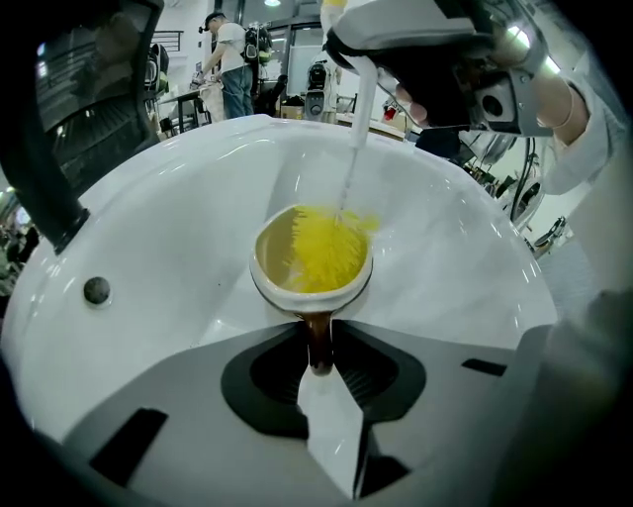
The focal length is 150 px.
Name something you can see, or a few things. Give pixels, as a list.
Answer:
- cup (273,254)

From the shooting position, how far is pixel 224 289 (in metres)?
0.153

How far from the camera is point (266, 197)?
0.183 meters

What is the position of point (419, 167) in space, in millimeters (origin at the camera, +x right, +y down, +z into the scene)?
(135, -110, 161)

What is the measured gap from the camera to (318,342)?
3.43 inches

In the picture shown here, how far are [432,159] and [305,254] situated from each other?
0.796ft

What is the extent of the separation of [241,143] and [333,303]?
0.197 meters

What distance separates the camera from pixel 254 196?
0.556ft

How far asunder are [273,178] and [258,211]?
0.047m

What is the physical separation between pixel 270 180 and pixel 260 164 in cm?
2.4

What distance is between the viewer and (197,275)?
0.414 ft

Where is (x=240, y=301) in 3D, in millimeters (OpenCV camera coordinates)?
(-91, 59, 158)

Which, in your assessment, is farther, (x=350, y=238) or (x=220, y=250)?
(x=220, y=250)

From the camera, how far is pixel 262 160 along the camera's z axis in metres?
0.162

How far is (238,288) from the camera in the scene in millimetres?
164

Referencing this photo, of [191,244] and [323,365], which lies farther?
[191,244]

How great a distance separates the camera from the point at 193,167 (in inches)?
3.99

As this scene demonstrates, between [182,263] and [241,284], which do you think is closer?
[182,263]
